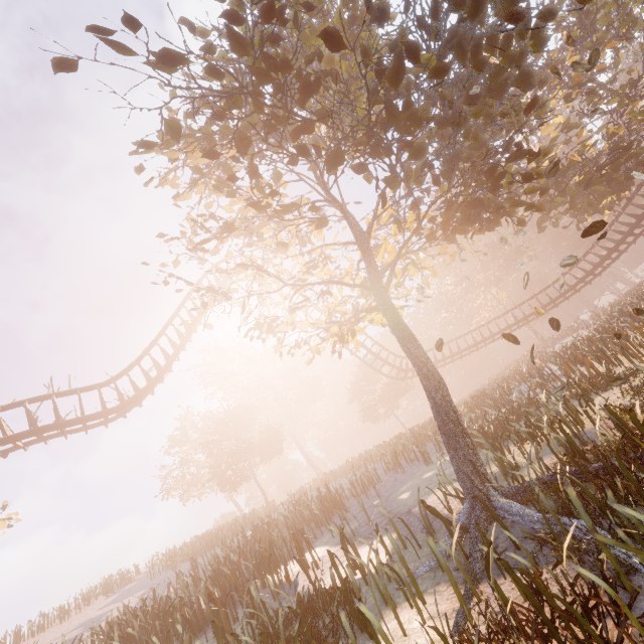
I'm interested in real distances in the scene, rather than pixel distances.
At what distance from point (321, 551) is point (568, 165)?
22.4 m

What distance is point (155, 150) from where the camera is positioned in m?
9.45

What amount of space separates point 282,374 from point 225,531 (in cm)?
2265

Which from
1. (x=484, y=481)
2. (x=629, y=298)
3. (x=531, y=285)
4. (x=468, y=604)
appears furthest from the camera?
(x=531, y=285)

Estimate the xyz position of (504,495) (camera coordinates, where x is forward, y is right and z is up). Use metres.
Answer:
(5.81, 3.30, -3.13)

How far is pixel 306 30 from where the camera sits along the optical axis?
8.91m

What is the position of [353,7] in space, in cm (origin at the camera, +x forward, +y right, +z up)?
(997, 98, 974)

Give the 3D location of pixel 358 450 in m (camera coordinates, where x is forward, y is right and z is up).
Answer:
(65.88, 7.51, -26.25)

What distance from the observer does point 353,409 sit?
73.0 meters

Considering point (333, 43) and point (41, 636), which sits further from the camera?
point (41, 636)

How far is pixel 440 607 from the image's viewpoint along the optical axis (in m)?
4.52

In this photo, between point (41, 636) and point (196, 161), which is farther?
point (41, 636)

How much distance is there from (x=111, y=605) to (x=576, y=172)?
39.0m

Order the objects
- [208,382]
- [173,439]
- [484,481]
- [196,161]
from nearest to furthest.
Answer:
[484,481]
[196,161]
[173,439]
[208,382]

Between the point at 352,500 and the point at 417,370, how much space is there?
32.8 ft

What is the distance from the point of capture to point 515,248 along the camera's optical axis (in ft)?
150

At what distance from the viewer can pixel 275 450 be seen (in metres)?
36.0

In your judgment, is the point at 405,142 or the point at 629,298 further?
the point at 629,298

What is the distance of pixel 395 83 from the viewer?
5.42 metres

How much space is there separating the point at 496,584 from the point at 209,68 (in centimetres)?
805

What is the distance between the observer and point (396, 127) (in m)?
5.93

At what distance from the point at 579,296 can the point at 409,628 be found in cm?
7061

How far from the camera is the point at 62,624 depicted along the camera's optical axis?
73.3 feet
